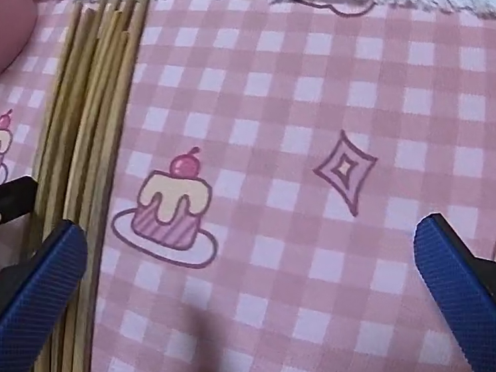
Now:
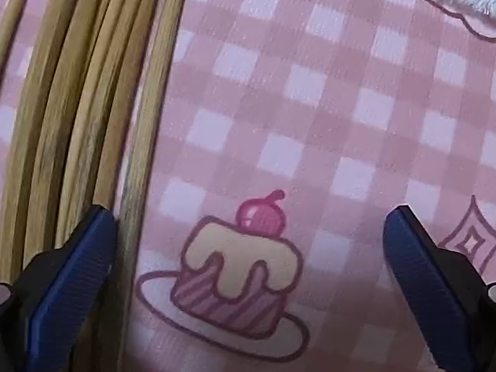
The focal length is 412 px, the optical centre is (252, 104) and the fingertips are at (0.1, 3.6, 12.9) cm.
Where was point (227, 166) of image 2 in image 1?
[165, 138]
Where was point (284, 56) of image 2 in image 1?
[200, 65]
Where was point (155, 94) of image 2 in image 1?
[120, 104]
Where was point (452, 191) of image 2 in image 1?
[323, 129]
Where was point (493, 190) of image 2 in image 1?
[361, 124]
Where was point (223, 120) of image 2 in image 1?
[163, 111]
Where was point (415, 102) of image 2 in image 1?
[289, 73]
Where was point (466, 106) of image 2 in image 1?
[332, 67]
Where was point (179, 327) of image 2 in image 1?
[135, 247]
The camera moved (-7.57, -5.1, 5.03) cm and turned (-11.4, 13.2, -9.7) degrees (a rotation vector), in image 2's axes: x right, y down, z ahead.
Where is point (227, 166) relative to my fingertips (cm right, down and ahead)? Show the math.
Match in image 1: (165, 138)
Lens distortion: small
Without the rotation = (165, 138) rotated by (11.4, -13.2, 9.7) degrees = (60, 30)
Parallax in x = 60 - 227 = -167 px
Pixels from centre = 60 - 252 = -192 px
Depth = (focal length * move right - pixels from centre * move ahead) / parallax = (412 * (-7.57) - (-192) * 5.03) / (-167) = (-3118.84 - (-965.76)) / (-167) = -2153.08 / (-167) = 12.9 cm
Right of the camera = (x - centre x) * depth / focal length = (227 - 252) * 12.9 / 412 = -0.8 cm
Down from the camera = (y - centre y) * depth / focal length = (166 - 104) * 12.9 / 412 = 1.9 cm
Offset = (right, down, depth) - fingertips = (-0.8, 1.9, 12.9) - (0.1, 3.6, 12.9) = (-0.9, -1.7, 0.0) cm
If I closed now, would that point be between the fingertips? maybe
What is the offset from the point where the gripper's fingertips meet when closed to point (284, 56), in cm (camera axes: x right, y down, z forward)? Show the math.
Match in image 1: (200, 65)
Lens distortion: small
Without the rotation = (200, 65) rotated by (11.4, -13.2, 9.7) degrees = (110, -43)
Parallax in x = 110 - 284 = -174 px
Pixels from centre = 110 - 252 = -142 px
Depth = (focal length * move right - pixels from centre * move ahead) / parallax = (412 * (-7.57) - (-142) * 5.03) / (-174) = (-3118.84 - (-714.26)) / (-174) = -2404.58 / (-174) = 13.8 cm
Right of the camera = (x - centre x) * depth / focal length = (284 - 252) * 13.8 / 412 = 1.1 cm
Down from the camera = (y - centre y) * depth / focal length = (56 - 104) * 13.8 / 412 = -1.6 cm
Offset = (right, down, depth) - fingertips = (1.1, -1.6, 13.8) - (0.1, 3.6, 12.9) = (1.0, -5.2, 0.9) cm
If I closed now, would that point be between the fingertips? no
